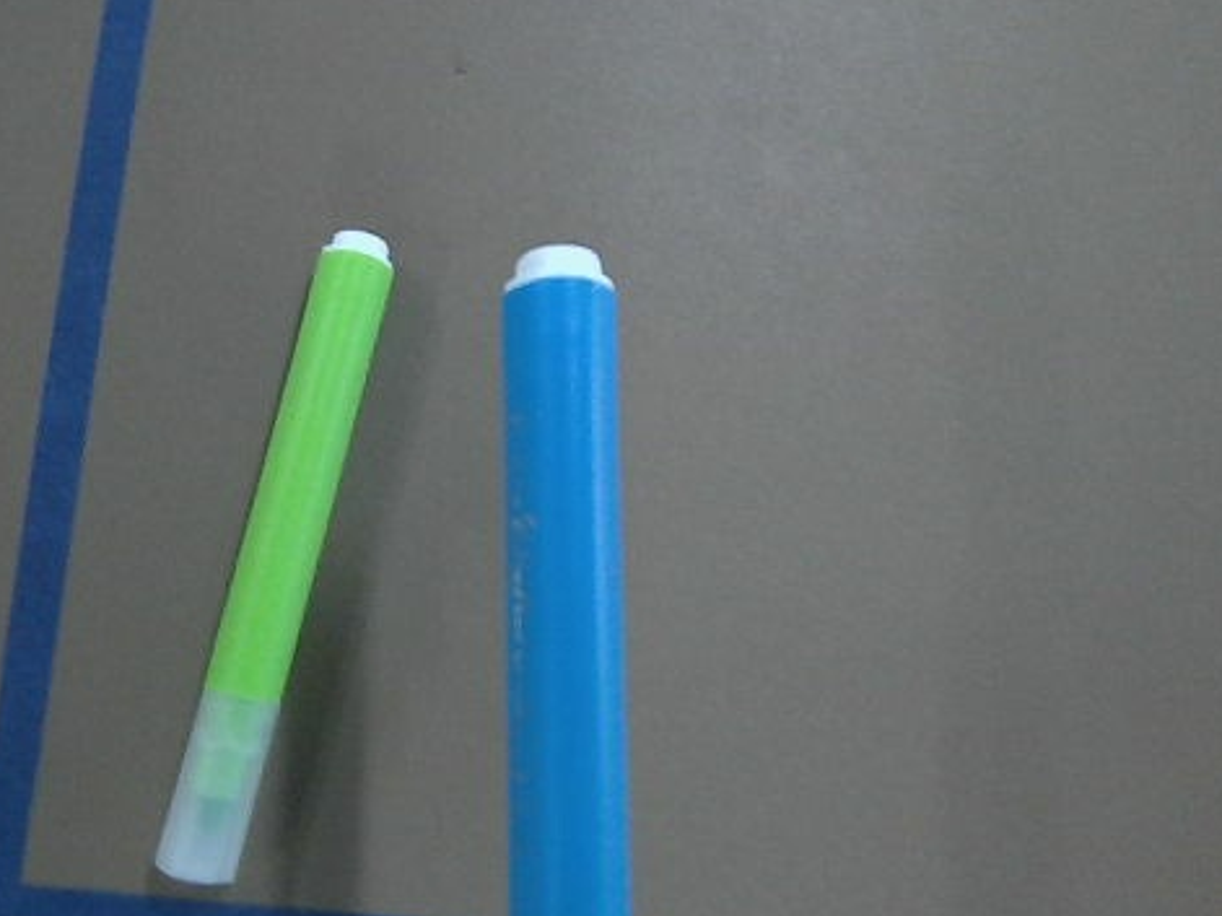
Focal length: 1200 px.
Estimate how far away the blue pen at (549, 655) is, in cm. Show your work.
True size ≈ 1.4 cm
Edges: (510, 656), (622, 654)
Apparent size = √((622 - 510)² + (656 - 654)²) = 112 px
Depth = focal length · true size / apparent size = 1200 · 1.4 / 112 = 15.0 cm
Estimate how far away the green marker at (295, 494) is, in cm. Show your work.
True size ≈ 14.1 cm
Edges: (191, 880), (367, 234)
Apparent size = √((367 - 191)² + (880 - 234)²) = 670 px
Depth = focal length · true size / apparent size = 1200 · 14.1 / 670 = 25.3 cm
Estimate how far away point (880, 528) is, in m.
0.270
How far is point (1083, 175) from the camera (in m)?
0.286
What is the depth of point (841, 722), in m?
0.264
